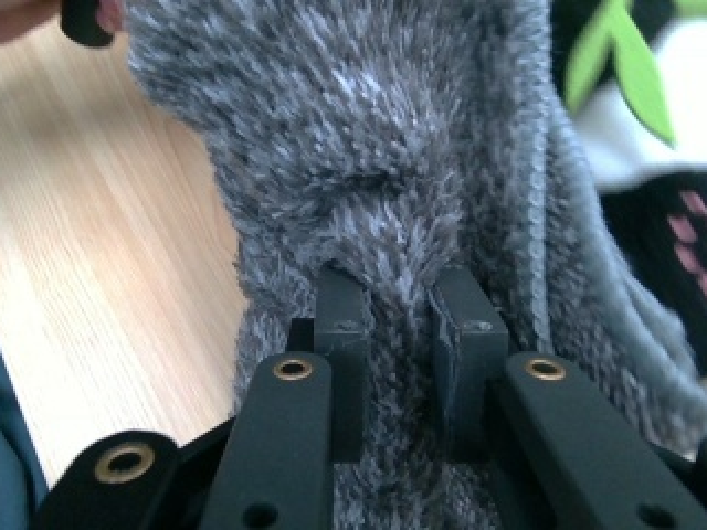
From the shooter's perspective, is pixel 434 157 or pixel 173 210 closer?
pixel 434 157

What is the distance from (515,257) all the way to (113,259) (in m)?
0.210

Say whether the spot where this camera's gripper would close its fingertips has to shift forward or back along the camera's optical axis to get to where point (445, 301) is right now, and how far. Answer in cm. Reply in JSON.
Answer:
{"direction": "back", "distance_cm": 2.8}

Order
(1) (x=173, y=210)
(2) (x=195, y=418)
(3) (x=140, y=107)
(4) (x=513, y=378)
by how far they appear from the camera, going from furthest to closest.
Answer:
(3) (x=140, y=107) → (1) (x=173, y=210) → (2) (x=195, y=418) → (4) (x=513, y=378)

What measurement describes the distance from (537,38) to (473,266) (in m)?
0.046

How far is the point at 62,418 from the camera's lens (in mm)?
210

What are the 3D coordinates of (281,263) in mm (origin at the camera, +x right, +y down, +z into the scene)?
(-16, 0, 106)

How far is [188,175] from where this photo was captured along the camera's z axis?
25.6cm

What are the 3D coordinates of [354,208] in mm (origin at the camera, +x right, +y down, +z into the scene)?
(0, -11, 93)

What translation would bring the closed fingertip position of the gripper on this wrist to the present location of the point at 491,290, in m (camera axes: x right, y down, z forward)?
(0.021, -0.001, -0.010)

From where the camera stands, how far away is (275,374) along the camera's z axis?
7.0 centimetres

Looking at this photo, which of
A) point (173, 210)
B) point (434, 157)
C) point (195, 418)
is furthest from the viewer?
point (173, 210)

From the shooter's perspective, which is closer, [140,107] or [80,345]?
[80,345]

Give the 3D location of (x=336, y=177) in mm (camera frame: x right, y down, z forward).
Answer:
(-3, -17, 92)

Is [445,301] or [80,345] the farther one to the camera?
[80,345]

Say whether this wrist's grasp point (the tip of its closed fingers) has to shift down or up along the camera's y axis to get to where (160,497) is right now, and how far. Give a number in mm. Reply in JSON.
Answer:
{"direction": "down", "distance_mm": 19}

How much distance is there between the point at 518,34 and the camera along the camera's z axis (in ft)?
0.296

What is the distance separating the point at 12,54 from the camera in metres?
0.305

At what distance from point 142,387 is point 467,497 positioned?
0.540 feet

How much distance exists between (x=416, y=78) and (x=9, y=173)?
270 millimetres

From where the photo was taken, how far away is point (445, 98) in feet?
0.312

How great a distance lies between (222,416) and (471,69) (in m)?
0.171

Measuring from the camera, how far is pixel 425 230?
0.092 metres

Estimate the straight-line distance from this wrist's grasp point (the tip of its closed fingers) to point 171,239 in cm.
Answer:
16.4

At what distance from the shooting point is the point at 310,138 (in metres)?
0.091

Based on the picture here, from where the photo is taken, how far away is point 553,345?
97mm
